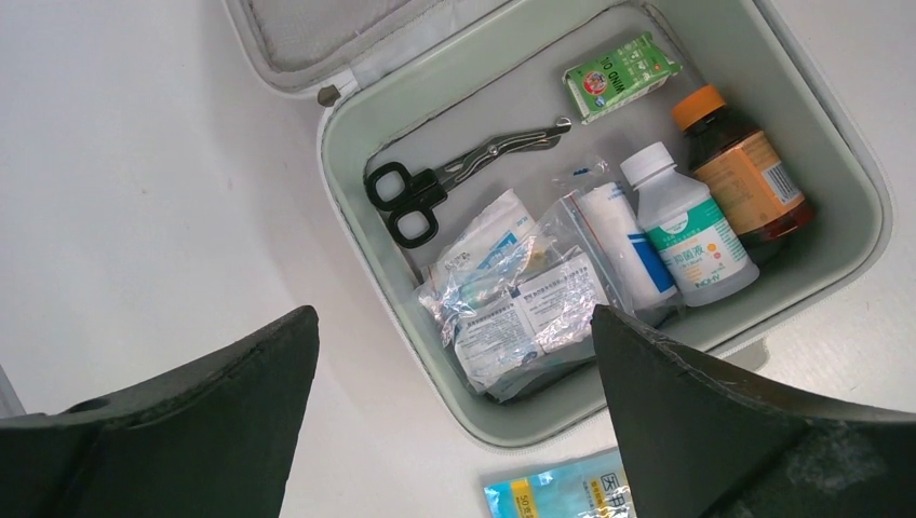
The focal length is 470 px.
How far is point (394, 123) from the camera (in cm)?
31.3
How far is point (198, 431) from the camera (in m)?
0.081
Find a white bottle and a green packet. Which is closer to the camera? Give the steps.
White bottle: pixel (714, 270), depth ≈ 26.7 cm
Green packet: pixel (608, 81), depth ≈ 29.9 cm
Comparison: 26.7 < 29.9
Closer to the camera: white bottle
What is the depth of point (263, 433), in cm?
10.6
